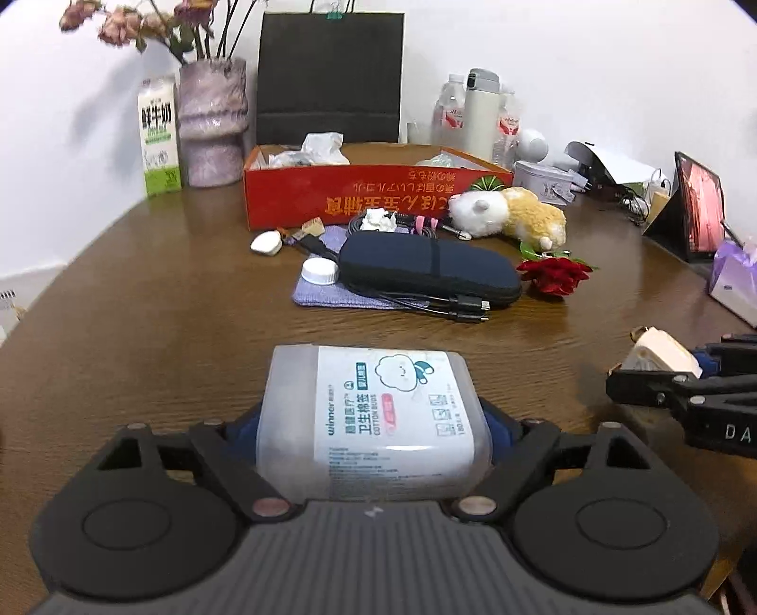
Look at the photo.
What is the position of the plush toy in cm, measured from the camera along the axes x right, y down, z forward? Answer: [14.8, -11.4, 35.8]
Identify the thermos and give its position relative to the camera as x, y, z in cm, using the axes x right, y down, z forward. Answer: [18.3, -36.5, 54.3]
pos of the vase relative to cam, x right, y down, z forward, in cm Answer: [-27.4, -32.5, 48.3]
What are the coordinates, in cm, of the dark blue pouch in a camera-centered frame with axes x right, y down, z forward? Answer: [3.8, -3.5, 24.6]
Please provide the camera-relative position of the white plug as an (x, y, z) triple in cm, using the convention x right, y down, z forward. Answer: [-10.2, -6.8, 31.3]
